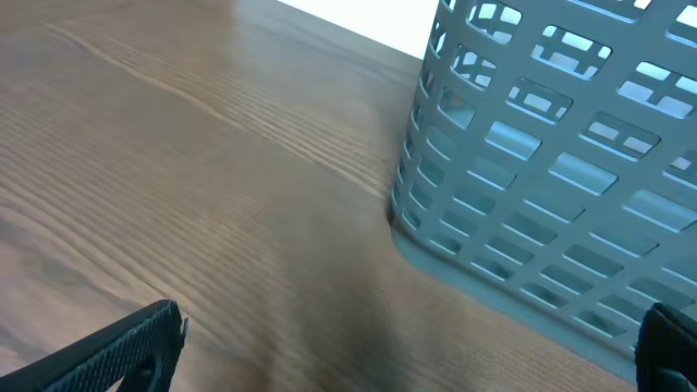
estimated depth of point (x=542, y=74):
153 mm
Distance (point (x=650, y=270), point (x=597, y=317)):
67 mm
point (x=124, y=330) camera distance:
75 mm
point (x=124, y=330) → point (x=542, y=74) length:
174 mm
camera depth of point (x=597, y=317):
239 mm
